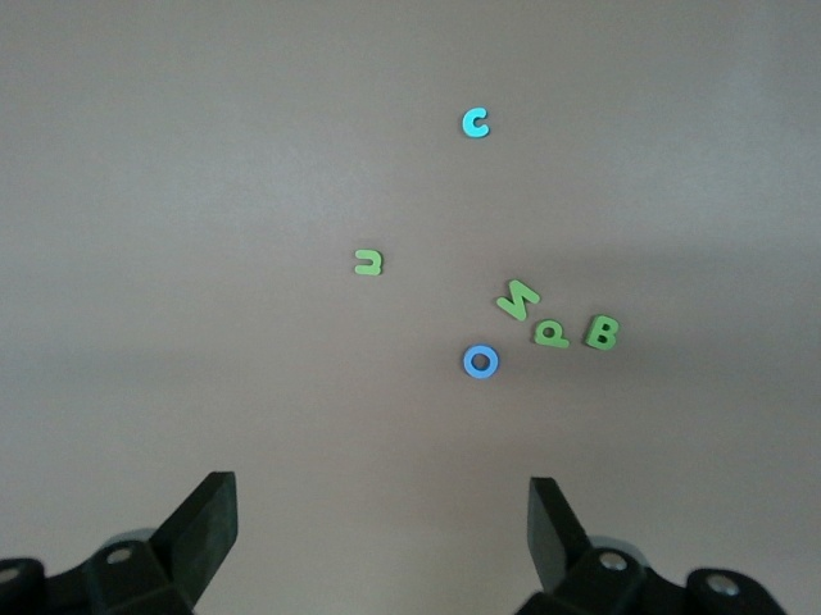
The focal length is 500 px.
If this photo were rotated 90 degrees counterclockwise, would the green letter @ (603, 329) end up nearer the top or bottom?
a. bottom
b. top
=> b
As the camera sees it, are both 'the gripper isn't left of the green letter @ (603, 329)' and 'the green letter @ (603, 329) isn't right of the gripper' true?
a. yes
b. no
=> b
